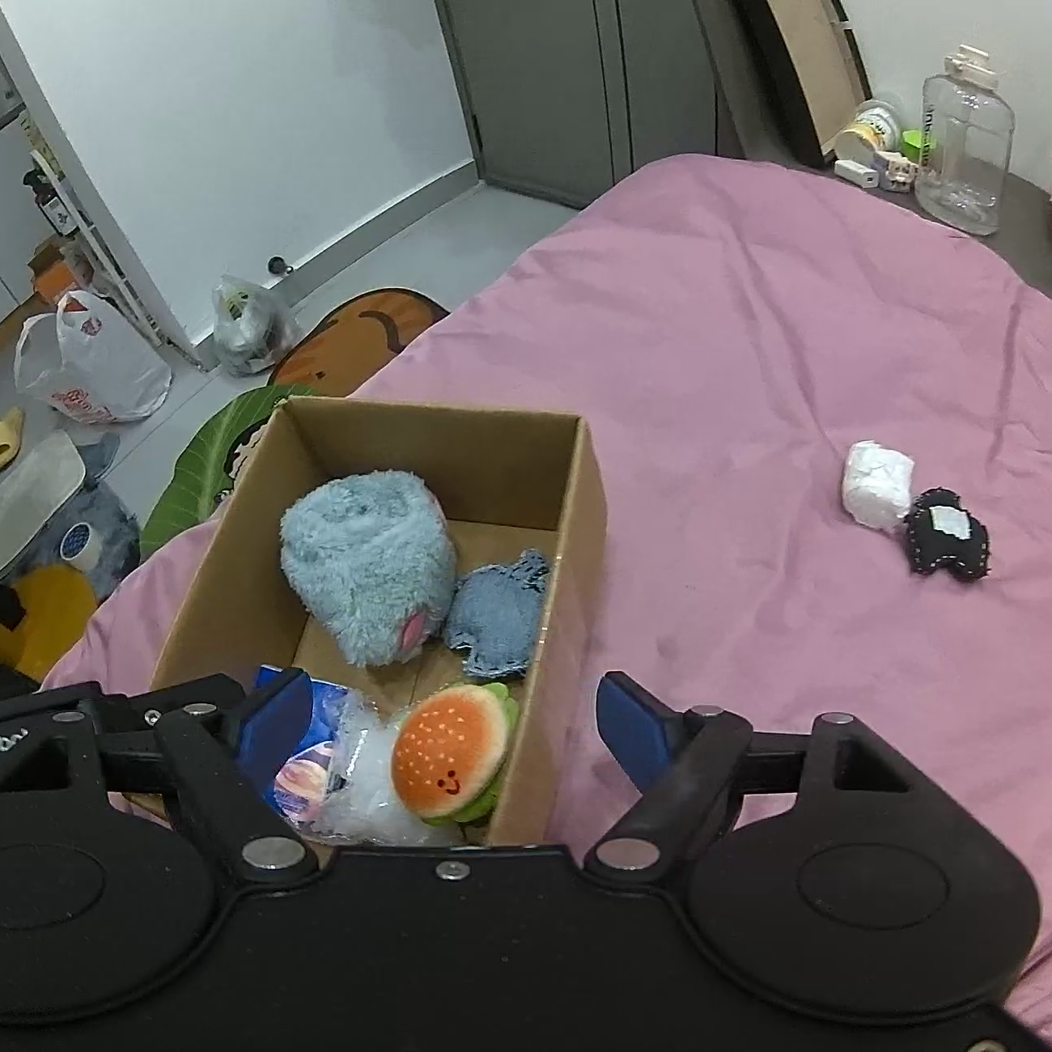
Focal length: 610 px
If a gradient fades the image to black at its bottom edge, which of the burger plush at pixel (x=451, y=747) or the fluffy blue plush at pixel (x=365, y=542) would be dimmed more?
The burger plush
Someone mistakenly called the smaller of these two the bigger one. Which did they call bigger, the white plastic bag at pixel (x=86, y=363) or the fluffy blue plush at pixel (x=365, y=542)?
The fluffy blue plush
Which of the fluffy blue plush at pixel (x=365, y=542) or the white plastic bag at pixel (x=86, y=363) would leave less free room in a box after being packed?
The white plastic bag
